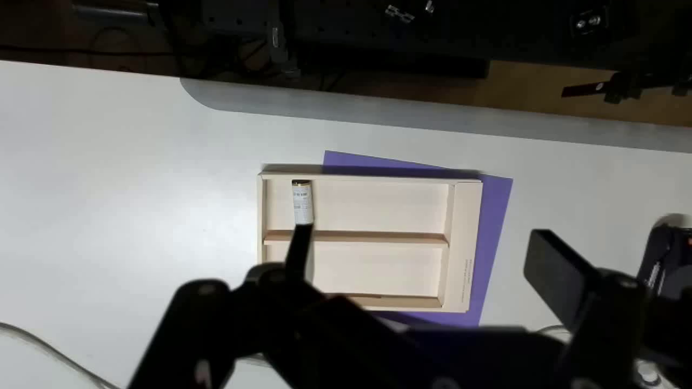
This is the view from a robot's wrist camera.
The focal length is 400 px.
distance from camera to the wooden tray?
53.0 centimeters
